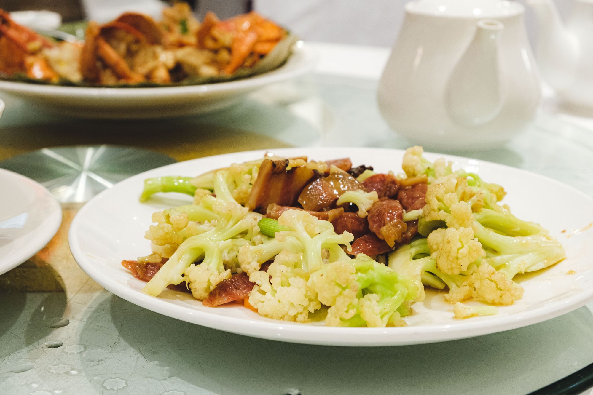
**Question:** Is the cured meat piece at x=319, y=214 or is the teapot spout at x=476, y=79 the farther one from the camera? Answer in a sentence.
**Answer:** From the camera's viewpoint, the farther of the cured meat piece at x=319, y=214 and the teapot spout at x=476, y=79 is the teapot spout.

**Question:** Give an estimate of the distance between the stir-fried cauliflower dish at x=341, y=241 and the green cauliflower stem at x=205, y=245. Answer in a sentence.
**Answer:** The estimated distance from the green cauliflower stem at x=205, y=245 to the stir-fried cauliflower dish at x=341, y=241 is 0.065 meters.

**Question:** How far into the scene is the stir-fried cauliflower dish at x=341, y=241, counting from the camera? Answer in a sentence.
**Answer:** In this image, the depth of the stir-fried cauliflower dish at x=341, y=241 is roughly 0.411 meters.

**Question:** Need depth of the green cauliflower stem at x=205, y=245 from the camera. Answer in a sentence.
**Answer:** The image puts the green cauliflower stem at x=205, y=245 at a depth of 0.416 meters.

